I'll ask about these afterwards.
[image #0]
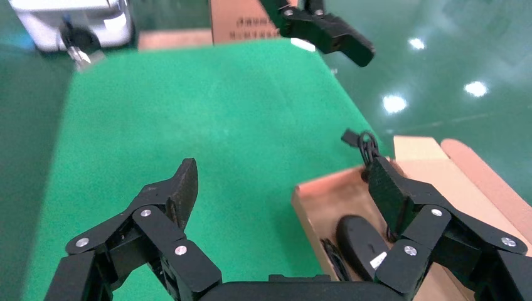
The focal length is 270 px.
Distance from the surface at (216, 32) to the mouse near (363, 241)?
124.1 cm.

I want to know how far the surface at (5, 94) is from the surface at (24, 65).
27.3 cm.

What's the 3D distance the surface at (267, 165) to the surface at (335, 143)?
14.5 cm.

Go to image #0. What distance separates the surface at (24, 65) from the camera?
172.5 cm.

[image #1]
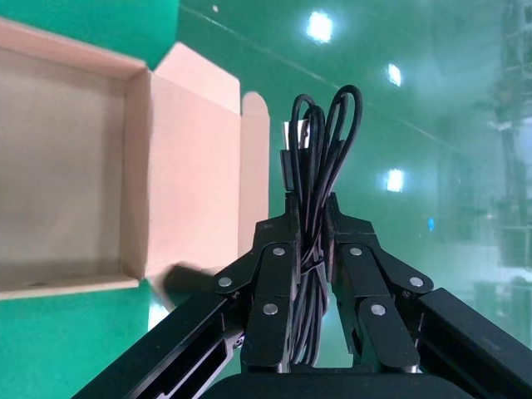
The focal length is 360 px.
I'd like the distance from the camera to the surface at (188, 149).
43.8 cm.

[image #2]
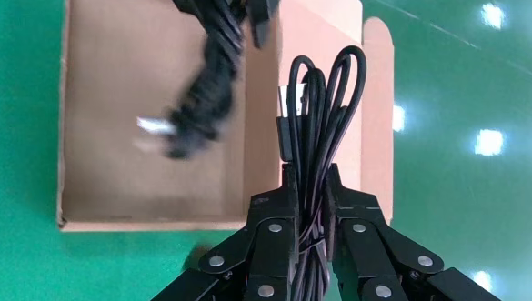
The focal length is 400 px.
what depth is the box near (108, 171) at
34.9 cm.

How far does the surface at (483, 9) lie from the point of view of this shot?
67.8 cm.

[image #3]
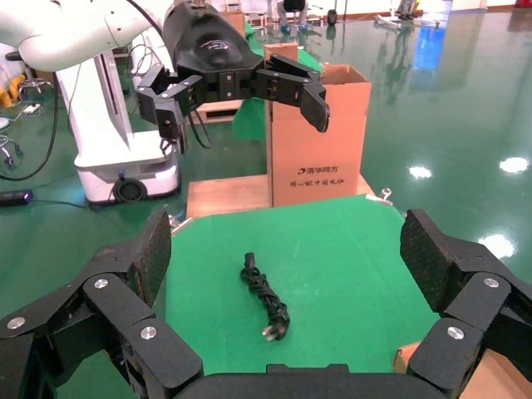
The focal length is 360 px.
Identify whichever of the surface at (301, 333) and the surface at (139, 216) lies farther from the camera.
The surface at (139, 216).

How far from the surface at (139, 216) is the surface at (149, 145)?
46.6 cm.

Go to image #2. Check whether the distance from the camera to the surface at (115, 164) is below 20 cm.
No.

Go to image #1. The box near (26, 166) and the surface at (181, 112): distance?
16.3 cm.

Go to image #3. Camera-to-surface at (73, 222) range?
220.3 cm.

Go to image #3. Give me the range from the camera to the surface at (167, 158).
231.4 cm.

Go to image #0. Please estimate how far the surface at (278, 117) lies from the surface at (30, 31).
200.8 cm.

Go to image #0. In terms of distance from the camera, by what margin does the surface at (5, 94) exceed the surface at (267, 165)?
107.2 cm.

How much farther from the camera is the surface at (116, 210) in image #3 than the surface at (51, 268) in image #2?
196.6 cm.

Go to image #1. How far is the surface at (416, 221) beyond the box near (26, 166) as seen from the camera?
47.4 cm.

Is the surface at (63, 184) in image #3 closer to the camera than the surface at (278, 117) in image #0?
No.

